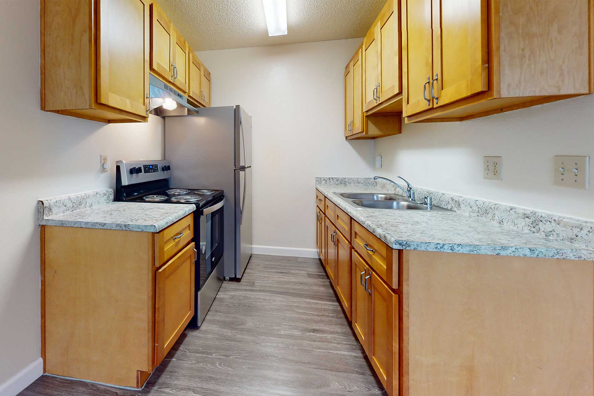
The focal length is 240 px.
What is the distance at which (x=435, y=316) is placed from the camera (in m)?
0.93

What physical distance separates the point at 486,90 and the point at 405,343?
3.29 ft

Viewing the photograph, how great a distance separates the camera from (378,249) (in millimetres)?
1111

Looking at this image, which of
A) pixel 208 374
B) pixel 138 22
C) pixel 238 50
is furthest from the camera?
pixel 238 50

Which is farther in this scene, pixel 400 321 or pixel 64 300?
pixel 64 300

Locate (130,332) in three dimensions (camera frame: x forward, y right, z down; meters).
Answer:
(1.21, -0.83, 0.66)

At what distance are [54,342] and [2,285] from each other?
1.30ft

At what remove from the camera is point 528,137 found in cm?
108

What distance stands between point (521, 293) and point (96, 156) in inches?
93.3

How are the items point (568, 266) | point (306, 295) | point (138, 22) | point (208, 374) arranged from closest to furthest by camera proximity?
1. point (568, 266)
2. point (208, 374)
3. point (138, 22)
4. point (306, 295)

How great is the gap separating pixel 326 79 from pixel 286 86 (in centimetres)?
50

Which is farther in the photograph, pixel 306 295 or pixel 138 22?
pixel 306 295

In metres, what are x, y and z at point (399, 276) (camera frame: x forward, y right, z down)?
(0.96, 0.40, 0.31)

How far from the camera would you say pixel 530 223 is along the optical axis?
1.04m

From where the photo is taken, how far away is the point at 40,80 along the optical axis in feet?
4.17

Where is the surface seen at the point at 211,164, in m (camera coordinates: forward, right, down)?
(2.39, -0.84, -0.33)

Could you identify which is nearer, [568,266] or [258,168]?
[568,266]

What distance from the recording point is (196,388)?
4.09ft

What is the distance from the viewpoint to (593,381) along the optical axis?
84 cm

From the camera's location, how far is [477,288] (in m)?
0.91

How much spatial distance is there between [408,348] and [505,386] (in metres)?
0.36

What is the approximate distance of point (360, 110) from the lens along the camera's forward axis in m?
2.33

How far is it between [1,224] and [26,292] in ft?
1.21
